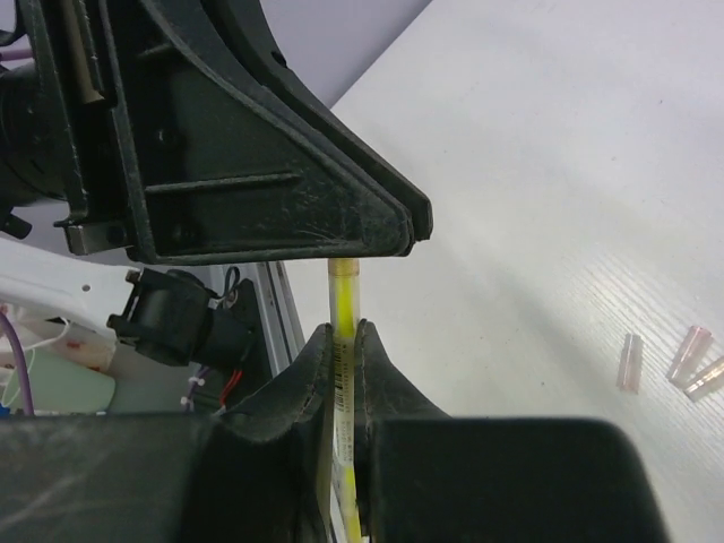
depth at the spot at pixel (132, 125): 0.128 m.
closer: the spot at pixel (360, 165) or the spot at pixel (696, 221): The spot at pixel (360, 165).
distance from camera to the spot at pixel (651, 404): 0.245 m.
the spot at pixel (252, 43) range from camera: 0.135 m.
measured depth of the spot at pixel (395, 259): 0.429 m.
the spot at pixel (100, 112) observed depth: 0.136 m.
